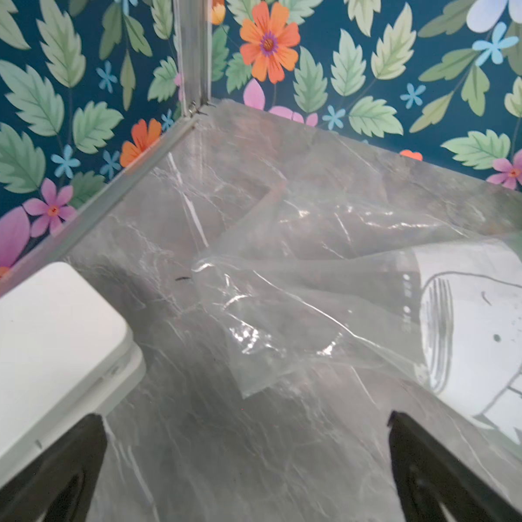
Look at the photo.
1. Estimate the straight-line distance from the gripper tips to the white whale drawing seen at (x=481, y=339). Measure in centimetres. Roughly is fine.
About 14 cm.
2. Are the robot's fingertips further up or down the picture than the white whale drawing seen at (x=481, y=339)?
Down.
